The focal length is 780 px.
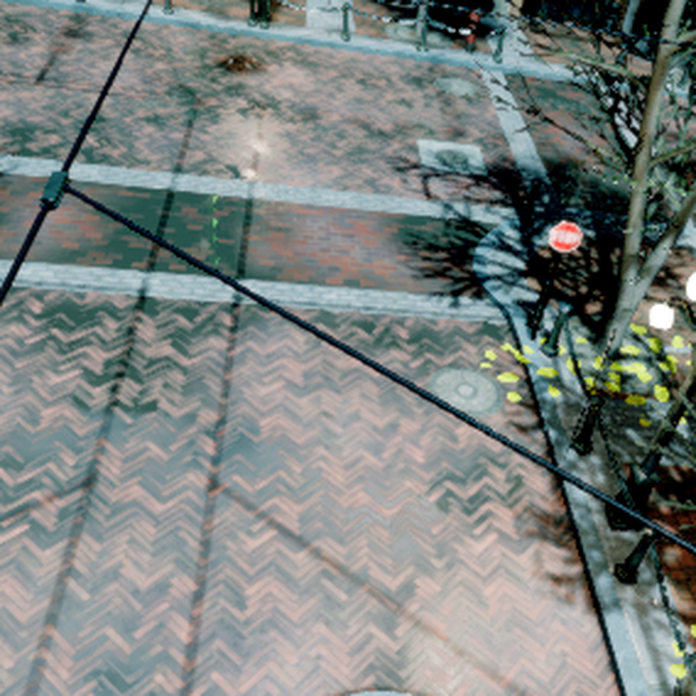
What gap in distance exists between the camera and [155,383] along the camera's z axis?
10.3 m

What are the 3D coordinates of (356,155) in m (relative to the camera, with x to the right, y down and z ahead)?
(0.28, -3.77, 16.17)

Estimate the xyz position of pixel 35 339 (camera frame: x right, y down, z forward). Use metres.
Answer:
(-3.95, -0.05, 10.81)

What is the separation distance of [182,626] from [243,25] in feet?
55.4

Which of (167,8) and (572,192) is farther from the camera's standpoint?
(167,8)

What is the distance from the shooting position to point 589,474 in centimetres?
950

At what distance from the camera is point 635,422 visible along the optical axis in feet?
34.0

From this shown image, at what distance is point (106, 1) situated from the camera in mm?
20783

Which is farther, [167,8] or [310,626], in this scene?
[167,8]

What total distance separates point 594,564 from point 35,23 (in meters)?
17.5

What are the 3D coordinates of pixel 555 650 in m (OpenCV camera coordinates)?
(2.15, 3.14, 7.65)

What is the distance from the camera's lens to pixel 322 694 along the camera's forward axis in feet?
23.5

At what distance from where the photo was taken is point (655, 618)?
786 centimetres

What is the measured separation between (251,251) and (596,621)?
7888 millimetres

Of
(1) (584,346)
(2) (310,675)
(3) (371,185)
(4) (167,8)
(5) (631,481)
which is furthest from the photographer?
(4) (167,8)

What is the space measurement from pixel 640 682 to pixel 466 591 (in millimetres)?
1990

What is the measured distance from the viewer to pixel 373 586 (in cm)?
814

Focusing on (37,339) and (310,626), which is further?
(37,339)

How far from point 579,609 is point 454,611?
1.40 meters

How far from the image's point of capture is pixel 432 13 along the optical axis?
23881 millimetres

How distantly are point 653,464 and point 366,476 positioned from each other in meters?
3.34

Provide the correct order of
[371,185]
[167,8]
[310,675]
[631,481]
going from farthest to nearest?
1. [167,8]
2. [371,185]
3. [631,481]
4. [310,675]

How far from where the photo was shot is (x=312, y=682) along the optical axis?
7.25 m
